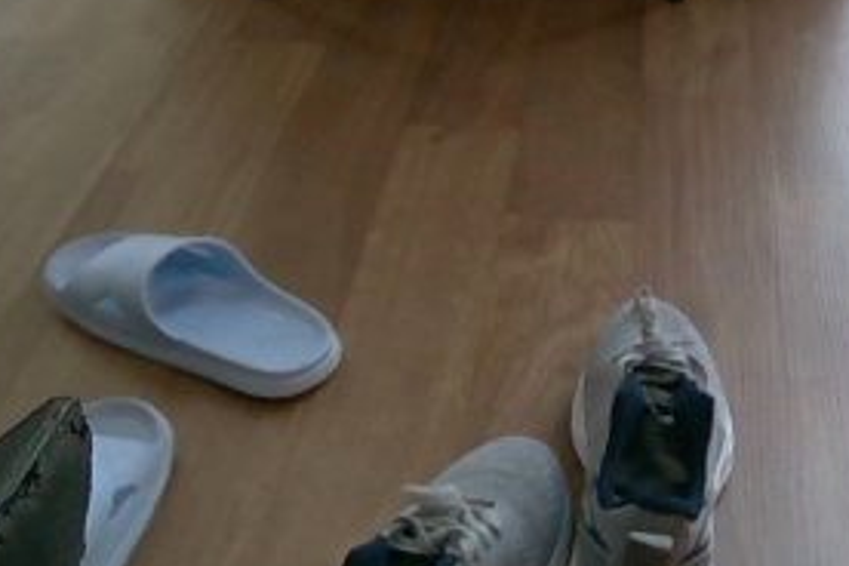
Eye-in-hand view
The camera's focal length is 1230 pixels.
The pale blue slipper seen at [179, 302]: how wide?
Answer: 0.093 m.
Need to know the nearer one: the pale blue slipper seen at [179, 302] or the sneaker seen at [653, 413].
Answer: The sneaker.
